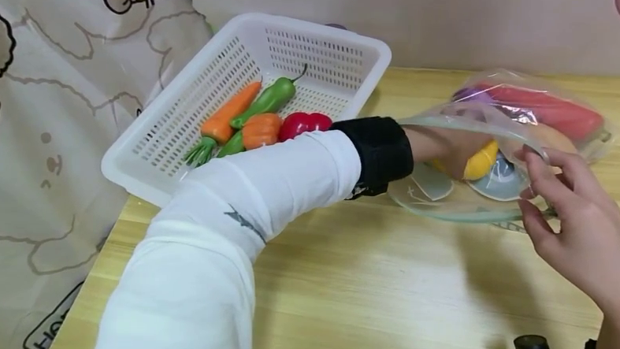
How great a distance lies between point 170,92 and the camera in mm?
516

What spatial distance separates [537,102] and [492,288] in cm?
26.4

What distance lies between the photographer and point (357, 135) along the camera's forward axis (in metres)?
0.291

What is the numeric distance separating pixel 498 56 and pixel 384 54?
0.176 meters

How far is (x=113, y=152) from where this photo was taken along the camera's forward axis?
0.482m

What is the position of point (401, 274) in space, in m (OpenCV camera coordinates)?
(0.114, 0.137, 0.439)

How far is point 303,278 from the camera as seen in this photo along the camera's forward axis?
1.497 feet

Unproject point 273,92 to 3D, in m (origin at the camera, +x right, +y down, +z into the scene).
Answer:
(-0.056, -0.142, 0.568)

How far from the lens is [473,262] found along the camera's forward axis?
425 millimetres

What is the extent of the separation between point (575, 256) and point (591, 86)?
1.412 ft

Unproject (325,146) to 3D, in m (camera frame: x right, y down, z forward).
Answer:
(0.012, -0.024, 0.276)

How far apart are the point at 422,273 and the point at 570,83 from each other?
398 millimetres

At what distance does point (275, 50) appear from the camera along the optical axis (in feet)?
1.964

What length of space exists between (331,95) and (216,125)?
187 millimetres

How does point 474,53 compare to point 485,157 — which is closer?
point 485,157

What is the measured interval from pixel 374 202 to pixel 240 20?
36.9 centimetres

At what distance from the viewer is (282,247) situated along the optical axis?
48.2 cm

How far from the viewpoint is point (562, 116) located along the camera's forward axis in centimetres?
41.9

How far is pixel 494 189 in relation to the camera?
46.2 cm
